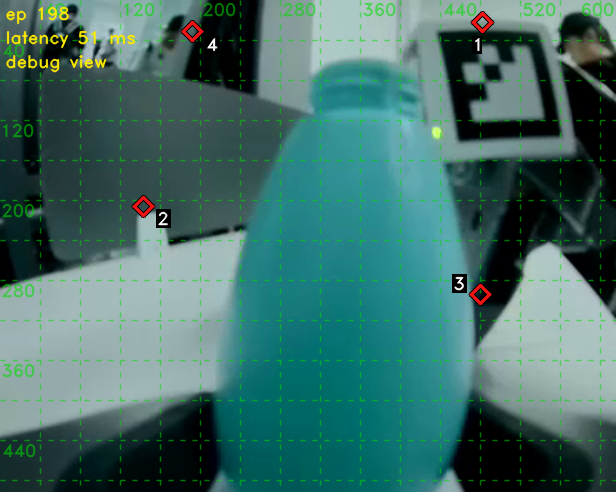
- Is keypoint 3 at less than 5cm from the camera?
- no
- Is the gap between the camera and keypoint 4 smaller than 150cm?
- yes
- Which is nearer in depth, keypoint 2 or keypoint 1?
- keypoint 1
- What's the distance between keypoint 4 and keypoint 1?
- 139.8cm
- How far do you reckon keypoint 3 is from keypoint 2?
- 40.1cm
